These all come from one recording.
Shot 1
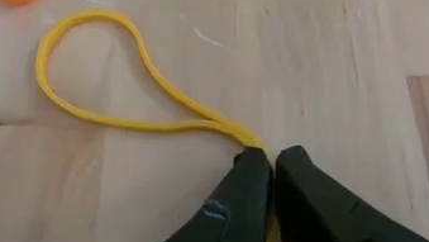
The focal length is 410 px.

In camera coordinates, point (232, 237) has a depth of 0.06 m.
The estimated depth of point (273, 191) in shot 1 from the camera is 0.10 m.
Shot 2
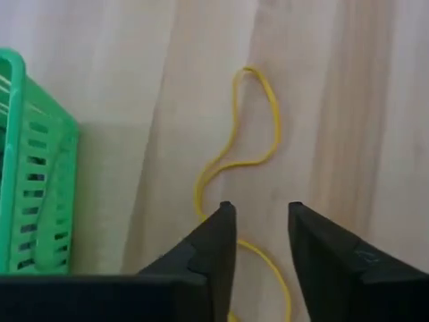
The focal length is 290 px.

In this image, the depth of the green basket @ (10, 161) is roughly 0.11 m.
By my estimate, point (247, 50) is 0.16 m from the camera.
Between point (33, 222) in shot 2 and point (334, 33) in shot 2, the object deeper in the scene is point (334, 33) in shot 2.
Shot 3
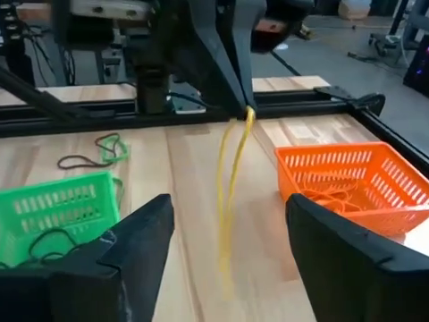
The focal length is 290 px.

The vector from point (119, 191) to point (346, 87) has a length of 2.95 m.
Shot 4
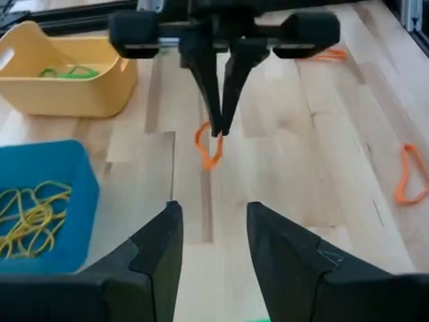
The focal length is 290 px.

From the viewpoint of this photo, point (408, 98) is 0.39 m away.
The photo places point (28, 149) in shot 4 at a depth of 0.30 m.
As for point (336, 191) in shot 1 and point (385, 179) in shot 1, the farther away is point (385, 179) in shot 1.
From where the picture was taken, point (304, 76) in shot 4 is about 0.43 m away.
